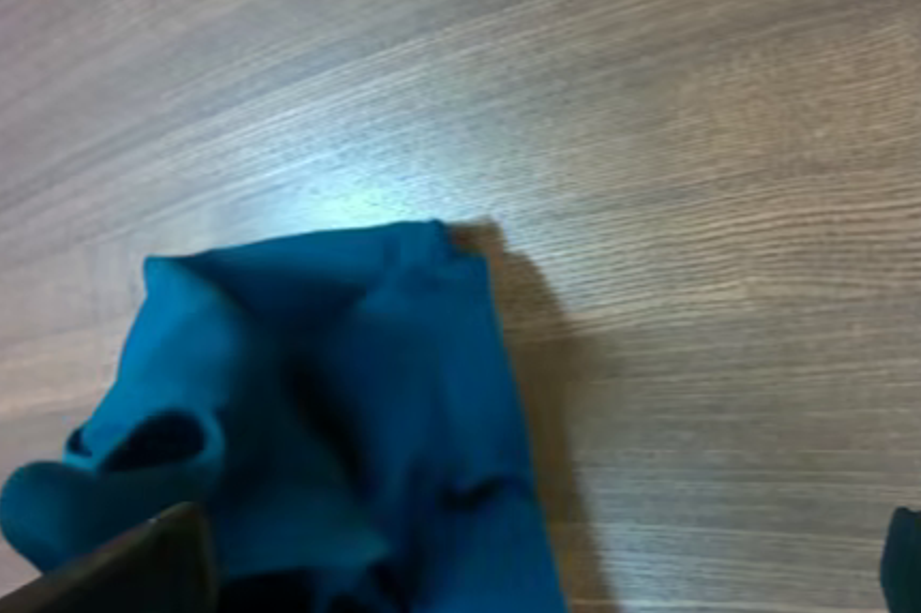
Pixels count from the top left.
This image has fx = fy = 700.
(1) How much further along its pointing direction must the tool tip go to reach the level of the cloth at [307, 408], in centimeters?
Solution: 18.5 cm.
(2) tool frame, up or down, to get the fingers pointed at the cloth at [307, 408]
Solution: Down.
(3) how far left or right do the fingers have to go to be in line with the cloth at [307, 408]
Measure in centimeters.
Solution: 11.6 cm left.
